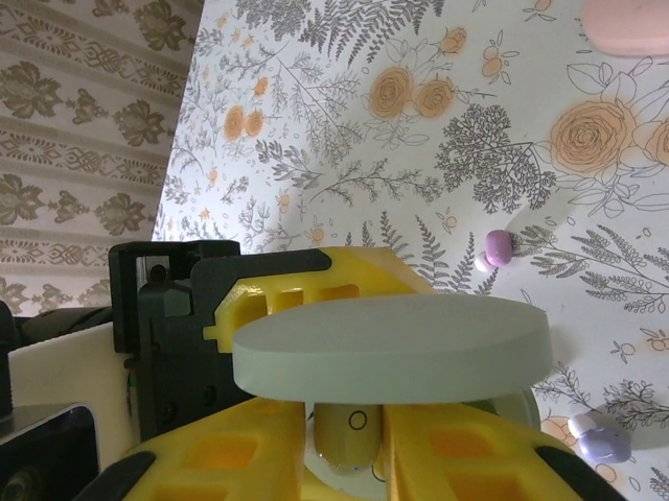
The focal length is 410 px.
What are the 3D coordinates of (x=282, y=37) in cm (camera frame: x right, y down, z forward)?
(-5.6, -21.7, 41.3)

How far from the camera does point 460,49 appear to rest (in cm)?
27.7

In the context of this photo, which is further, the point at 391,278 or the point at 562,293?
the point at 562,293

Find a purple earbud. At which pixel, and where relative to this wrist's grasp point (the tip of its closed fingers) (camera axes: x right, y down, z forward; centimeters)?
(497, 248), offset (9.2, -3.6, 14.4)

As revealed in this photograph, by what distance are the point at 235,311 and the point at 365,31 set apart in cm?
30.7

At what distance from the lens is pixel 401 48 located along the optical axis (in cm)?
31.0

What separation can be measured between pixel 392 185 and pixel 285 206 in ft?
0.402

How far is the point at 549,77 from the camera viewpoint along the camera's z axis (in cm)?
23.7

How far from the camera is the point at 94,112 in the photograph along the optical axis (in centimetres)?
56.0

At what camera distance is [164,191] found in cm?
57.1

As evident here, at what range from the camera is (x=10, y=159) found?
20.24 inches

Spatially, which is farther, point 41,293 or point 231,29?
point 41,293

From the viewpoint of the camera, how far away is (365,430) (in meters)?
0.086

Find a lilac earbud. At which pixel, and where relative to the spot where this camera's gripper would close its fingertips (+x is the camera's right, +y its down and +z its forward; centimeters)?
(596, 436), offset (12.8, 5.8, 10.8)

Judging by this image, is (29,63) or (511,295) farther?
(29,63)

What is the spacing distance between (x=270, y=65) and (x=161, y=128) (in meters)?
0.286

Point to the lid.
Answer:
(392, 350)

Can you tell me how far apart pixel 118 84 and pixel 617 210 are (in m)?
0.616

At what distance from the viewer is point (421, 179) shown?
0.291 meters

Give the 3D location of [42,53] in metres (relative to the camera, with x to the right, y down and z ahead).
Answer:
(-0.367, -0.245, 0.502)
